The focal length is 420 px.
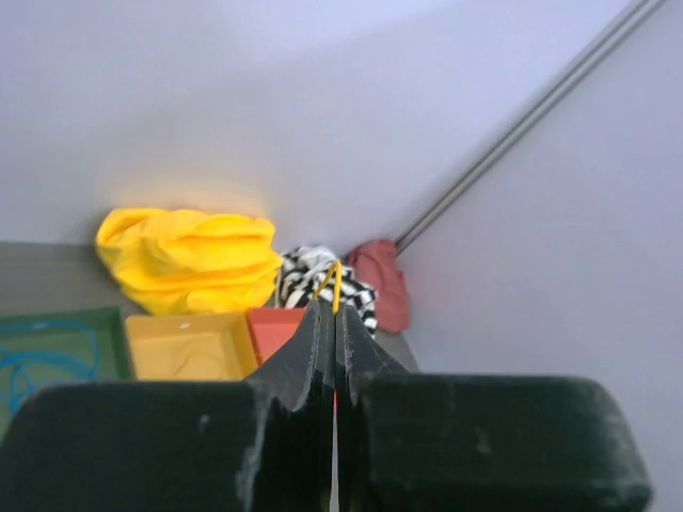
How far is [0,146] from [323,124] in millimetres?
427

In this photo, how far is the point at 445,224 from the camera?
0.988 meters

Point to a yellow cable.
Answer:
[335,283]

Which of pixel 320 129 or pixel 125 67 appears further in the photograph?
pixel 320 129

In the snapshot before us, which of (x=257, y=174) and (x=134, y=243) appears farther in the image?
(x=257, y=174)

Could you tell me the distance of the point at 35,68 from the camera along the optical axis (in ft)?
1.466

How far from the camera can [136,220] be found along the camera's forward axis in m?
0.638

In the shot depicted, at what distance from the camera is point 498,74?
0.728 metres

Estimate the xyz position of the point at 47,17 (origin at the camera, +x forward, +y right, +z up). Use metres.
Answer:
(0.415, -0.295, 0.241)

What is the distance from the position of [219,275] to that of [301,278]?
211mm

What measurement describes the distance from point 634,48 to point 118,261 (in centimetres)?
91.9

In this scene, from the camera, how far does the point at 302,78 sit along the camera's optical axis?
0.587 metres

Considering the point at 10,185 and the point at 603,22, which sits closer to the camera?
the point at 10,185

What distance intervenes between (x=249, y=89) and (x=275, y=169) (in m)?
0.165

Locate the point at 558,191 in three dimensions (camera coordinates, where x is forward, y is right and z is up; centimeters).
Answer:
(80.1, 41.5, 12.9)

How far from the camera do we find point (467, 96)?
74.6cm

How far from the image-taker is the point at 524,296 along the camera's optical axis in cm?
84.3

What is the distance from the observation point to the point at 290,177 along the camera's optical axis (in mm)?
745
